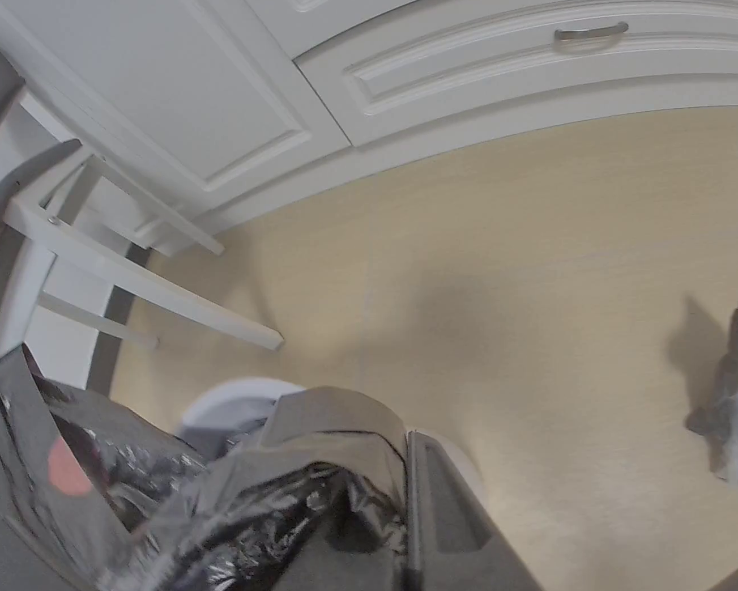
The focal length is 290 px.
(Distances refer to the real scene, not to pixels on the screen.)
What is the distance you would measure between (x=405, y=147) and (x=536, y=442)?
0.49m

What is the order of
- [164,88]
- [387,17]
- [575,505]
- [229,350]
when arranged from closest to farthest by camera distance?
[575,505] → [387,17] → [164,88] → [229,350]

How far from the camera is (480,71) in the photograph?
1.075 ft

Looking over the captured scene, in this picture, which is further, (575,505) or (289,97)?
(289,97)

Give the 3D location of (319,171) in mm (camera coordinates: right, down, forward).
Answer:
(-100, -243, 550)

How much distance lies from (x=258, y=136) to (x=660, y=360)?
0.66 m

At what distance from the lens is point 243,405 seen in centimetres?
16.5

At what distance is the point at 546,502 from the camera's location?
235 mm

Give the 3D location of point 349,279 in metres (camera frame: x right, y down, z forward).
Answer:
(-0.031, -0.026, 0.476)

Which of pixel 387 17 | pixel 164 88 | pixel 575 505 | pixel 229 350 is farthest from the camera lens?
pixel 229 350

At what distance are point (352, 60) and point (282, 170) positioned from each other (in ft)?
0.86

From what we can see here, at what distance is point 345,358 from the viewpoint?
420mm

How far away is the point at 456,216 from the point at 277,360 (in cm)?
37.2

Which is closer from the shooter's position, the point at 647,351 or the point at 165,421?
the point at 647,351

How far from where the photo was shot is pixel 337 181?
22.70 inches

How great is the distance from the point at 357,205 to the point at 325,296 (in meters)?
0.18

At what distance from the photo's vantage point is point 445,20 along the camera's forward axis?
0.881ft

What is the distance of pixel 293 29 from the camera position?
0.945 ft

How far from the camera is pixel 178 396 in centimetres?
59.1

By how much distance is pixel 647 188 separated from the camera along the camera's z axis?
0.28m

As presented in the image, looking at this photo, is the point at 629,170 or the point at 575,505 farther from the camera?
the point at 629,170

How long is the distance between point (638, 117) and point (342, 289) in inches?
23.10

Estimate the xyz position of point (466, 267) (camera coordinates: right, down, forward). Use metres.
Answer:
(0.133, -0.037, 0.383)
